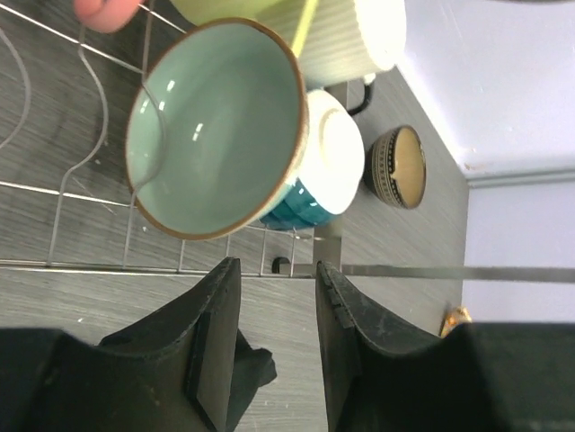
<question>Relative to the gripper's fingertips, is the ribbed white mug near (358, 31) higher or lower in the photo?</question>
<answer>In the photo, the ribbed white mug near (358, 31) appears higher than the gripper's fingertips.</answer>
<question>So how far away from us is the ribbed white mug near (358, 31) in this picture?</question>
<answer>The camera is 25 cm from the ribbed white mug near (358, 31).</answer>
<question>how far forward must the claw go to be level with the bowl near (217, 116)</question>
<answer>Roughly 11 cm ahead of the tips.</answer>
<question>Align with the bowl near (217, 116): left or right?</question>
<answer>left</answer>
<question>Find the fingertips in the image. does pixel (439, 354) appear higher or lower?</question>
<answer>In the image, pixel (439, 354) appears lower than the fingertips.</answer>
